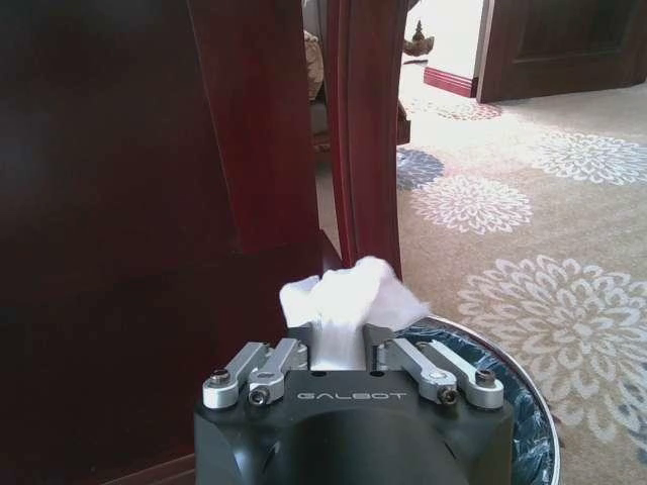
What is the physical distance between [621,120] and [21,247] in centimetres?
198.3

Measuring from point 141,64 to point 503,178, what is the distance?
1.032 meters

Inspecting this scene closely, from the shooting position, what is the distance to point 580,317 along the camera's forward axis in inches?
28.37

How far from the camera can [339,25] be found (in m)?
0.352

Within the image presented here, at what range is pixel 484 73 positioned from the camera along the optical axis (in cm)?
177.4

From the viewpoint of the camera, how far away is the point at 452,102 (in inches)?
74.69

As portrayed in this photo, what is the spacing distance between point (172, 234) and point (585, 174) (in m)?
1.193

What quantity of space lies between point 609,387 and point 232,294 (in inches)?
25.46

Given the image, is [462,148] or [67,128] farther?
[462,148]

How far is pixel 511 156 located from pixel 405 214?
54.2 centimetres

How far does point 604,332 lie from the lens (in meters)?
0.688

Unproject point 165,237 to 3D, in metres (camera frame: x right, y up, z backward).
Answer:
(-0.298, 0.014, -0.761)

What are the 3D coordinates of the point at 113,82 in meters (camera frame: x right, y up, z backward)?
(-0.321, 0.254, -0.610)

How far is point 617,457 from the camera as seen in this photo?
519 millimetres

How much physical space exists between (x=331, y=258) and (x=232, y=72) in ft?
1.337

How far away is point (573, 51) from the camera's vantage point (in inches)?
69.93

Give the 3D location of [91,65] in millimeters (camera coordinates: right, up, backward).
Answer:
(-344, 271, -588)

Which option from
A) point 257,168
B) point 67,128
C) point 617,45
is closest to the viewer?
point 67,128

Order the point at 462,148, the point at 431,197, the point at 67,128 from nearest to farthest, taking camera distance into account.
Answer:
the point at 67,128, the point at 431,197, the point at 462,148

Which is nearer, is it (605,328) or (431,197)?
(605,328)

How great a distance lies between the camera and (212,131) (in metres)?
0.705

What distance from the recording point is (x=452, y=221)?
3.350 ft

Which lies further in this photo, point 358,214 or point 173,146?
point 173,146
